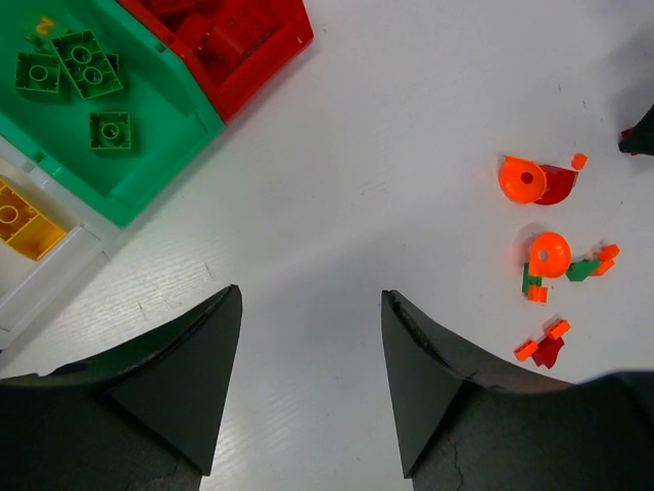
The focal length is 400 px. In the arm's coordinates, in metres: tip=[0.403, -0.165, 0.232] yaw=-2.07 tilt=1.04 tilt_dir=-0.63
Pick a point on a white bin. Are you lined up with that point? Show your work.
White bin: pixel (51, 277)
Spot straight below the gripper: (270, 300)
Error right in the picture ≈ -0.166 m
Error up in the picture ≈ 0.014 m
Picture right, in the arm's axes = (cos(yaw), sin(yaw)) = (cos(-2.07), sin(-2.07)) = (-0.479, -0.878)
Picture up, in the arm's axes = (-sin(yaw), cos(yaw)) = (0.878, -0.479)
Move = error right × picture right + error up × picture up = -0.166 × (-0.479, -0.878) + 0.014 × (0.878, -0.479) = (0.092, 0.139) m
New position = tip + move = (0.403, -0.165) + (0.092, 0.139) = (0.495, -0.026) m
Distance to move = √(0.092² + 0.139²) = 0.167 m
Lined up (within 0.02 m)? 0.167 ≥ 0.02, so no
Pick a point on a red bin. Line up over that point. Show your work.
Red bin: pixel (261, 72)
Spot straight below the gripper: (270, 300)
Error right in the picture ≈ -0.017 m
Error up in the picture ≈ 0.196 m
Picture right, in the arm's axes = (cos(yaw), sin(yaw)) = (cos(-2.07), sin(-2.07)) = (-0.479, -0.878)
Picture up, in the arm's axes = (-sin(yaw), cos(yaw)) = (0.878, -0.479)
Move = error right × picture right + error up × picture up = -0.017 × (-0.479, -0.878) + 0.196 × (0.878, -0.479) = (0.180, -0.079) m
New position = tip + move = (0.403, -0.165) + (0.180, -0.079) = (0.583, -0.244) m
Distance to move = √(0.180² + (-0.079)²) = 0.197 m
Lined up before the move (within 0.02 m)? 0.197 ≥ 0.02, so no
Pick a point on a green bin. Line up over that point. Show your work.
Green bin: pixel (154, 114)
Spot straight below the gripper: (270, 300)
Error right in the picture ≈ -0.108 m
Error up in the picture ≈ 0.162 m
Picture right, in the arm's axes = (cos(yaw), sin(yaw)) = (cos(-2.07), sin(-2.07)) = (-0.479, -0.878)
Picture up, in the arm's axes = (-sin(yaw), cos(yaw)) = (0.878, -0.479)
Move = error right × picture right + error up × picture up = -0.108 × (-0.479, -0.878) + 0.162 × (0.878, -0.479) = (0.194, 0.017) m
New position = tip + move = (0.403, -0.165) + (0.194, 0.017) = (0.597, -0.148) m
Distance to move = √(0.194² + 0.017²) = 0.195 m
Lined up before the move (within 0.02 m)? 0.195 ≥ 0.02, so no
